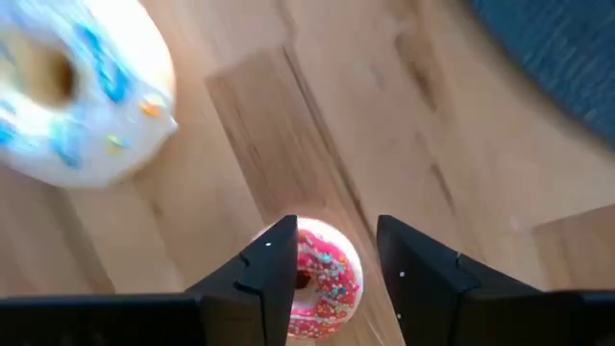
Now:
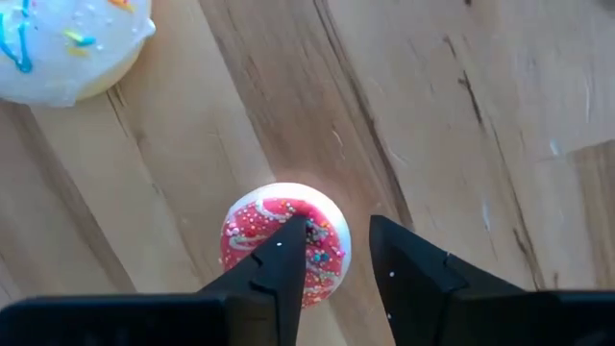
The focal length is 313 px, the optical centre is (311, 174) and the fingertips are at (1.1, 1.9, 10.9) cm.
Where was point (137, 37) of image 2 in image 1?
[162, 134]
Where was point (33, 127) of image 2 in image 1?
[66, 204]
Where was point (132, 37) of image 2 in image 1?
[158, 135]
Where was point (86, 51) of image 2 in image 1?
[122, 150]
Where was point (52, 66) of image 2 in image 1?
[93, 161]
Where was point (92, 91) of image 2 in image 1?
[121, 176]
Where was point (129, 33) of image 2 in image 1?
[156, 133]
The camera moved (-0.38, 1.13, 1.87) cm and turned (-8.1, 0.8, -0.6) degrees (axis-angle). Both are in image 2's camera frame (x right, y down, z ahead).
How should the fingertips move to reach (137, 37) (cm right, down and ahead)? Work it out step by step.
Same point in image 1: (162, 134)
Lens distortion: small
With the camera's turn undone = (162, 134) rotated by (8.1, -0.8, 0.6) degrees = (153, 86)
Parallax in y = 86 − 37 = 49 px
Pixels from centre = 86 − 174 = -88 px
Depth = (focal length × move down − pixels from centre × move ahead) / parallax = (313 × 1.13 − (-88) × 1.87) / 49 = (353.69 − (-164.56)) / 49 = 518.25 / 49 = 10.6 cm
Right of the camera = (x − centre x) × depth / focal length = (137 − 311) × 10.6 / 313 = -5.9 cm
Down from the camera = (y − centre y) × depth / focal length = (37 − 174) × 10.6 / 313 = -4.6 cm
From the fingertips = (right, down, depth) − fingertips = (-5.9, -4.6, 10.6) − (1.1, 1.9, 10.9) = (-7.0, -6.5, -0.3) cm
If I closed now, would that point be between the fingertips? no
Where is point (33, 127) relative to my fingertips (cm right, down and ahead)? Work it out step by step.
Same point in image 1: (66, 204)
Lens distortion: small
With the camera's turn undone = (66, 204) rotated by (8.1, -0.8, 0.6) degrees = (60, 157)
Parallax in y = 157 − 127 = 30 px
Pixels from centre = 157 − 174 = -17 px
Depth = (focal length × move down − pixels from centre × move ahead) / parallax = (313 × 1.13 − (-17) × 1.87) / 30 = (353.69 − (-31.79)) / 30 = 385.48 / 30 = 12.8 cm
Right of the camera ≈ -11.5 cm
Down from the camera ≈ -2.0 cm
From the fingertips = (right, down, depth) − fingertips = (-11.5, -2.0, 12.8) − (1.1, 1.9, 10.9) = (-12.6, -3.9, 1.9) cm
If I closed now, would that point be between the fingertips? no
